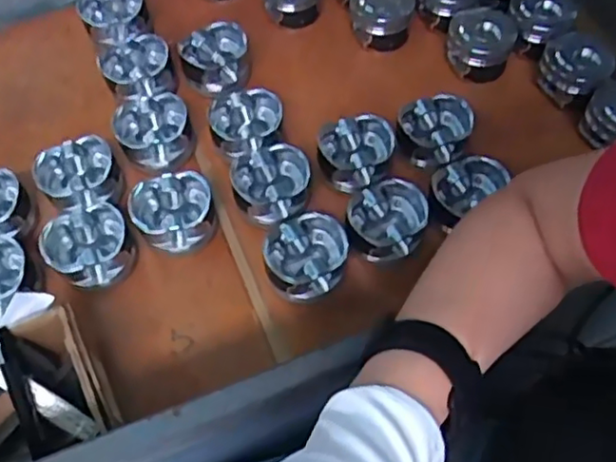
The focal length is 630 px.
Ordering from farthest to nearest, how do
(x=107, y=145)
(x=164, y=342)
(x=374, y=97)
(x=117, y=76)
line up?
1. (x=374, y=97)
2. (x=117, y=76)
3. (x=107, y=145)
4. (x=164, y=342)

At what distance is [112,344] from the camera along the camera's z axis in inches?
25.14

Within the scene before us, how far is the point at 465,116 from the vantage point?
0.744m

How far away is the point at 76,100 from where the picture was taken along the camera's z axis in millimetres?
820

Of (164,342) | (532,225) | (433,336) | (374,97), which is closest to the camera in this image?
(433,336)

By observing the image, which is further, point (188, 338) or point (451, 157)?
point (451, 157)

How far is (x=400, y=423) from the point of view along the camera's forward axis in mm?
290

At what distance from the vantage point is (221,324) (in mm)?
652

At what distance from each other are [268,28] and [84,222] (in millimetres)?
366

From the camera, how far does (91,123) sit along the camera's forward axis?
30.58 inches

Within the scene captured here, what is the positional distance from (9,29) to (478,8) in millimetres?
617

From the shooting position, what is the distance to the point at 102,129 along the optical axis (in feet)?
2.560

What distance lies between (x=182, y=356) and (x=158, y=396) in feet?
0.149

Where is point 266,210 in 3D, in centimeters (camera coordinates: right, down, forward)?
(-4.4, -2.2, 66.6)

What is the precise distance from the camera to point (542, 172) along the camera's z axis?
0.403 meters

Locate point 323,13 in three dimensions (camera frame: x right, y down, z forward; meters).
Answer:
(0.022, -0.298, 0.868)

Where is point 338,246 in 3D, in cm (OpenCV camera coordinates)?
(3.2, 1.6, 66.0)

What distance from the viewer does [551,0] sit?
2.657 feet

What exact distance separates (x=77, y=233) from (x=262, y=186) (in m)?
0.203

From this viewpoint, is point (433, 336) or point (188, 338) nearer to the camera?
point (433, 336)

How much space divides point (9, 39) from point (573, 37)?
72.5 centimetres

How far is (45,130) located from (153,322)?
11.60 inches

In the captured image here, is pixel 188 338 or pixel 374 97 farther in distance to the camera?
pixel 374 97
